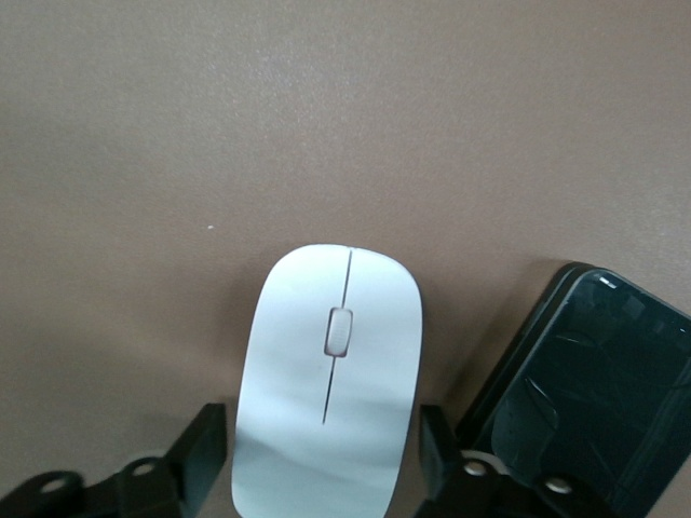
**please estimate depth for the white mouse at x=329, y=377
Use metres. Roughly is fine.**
0.14

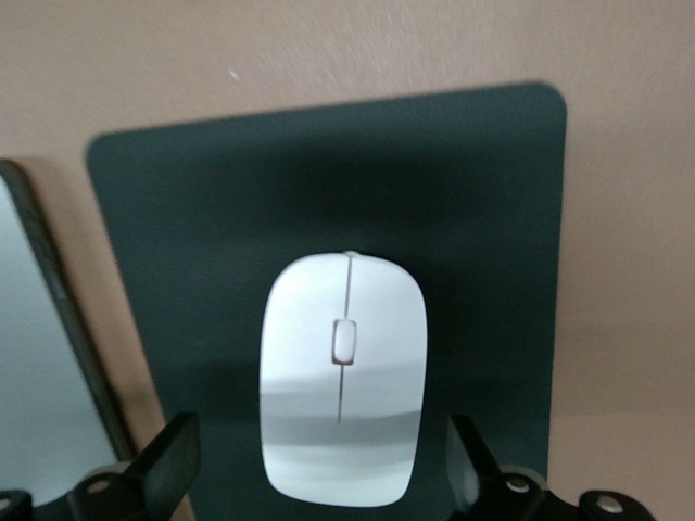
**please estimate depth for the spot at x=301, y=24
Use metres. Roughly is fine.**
0.13

